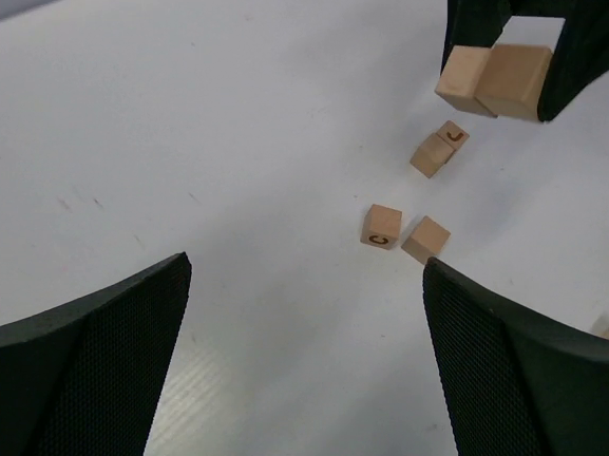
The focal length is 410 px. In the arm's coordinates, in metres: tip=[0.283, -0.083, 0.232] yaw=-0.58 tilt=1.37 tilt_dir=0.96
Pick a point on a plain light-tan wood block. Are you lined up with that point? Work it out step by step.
Plain light-tan wood block: at (515, 71)
Where the gripper would land, going straight down: (269, 358)
Gap right in the picture ≈ 0.106 m
Gap up in the picture ≈ 0.112 m
Picture right, in the arm's axes = (cos(yaw), sin(yaw)) = (cos(-0.58), sin(-0.58)) = (0.836, -0.548)
Picture up, in the arm's axes = (-sin(yaw), cos(yaw)) = (0.548, 0.836)
Move = gap right × picture right + gap up × picture up = 0.106 × (0.836, -0.548) + 0.112 × (0.548, 0.836) = (0.150, 0.036) m
Target = tip + move = (0.283, -0.083) + (0.150, 0.036) = (0.433, -0.047) m
Length of the move = √(0.150² + 0.036²) = 0.154 m
Lined up (within 0.02 m)? 0.154 ≥ 0.02, so no
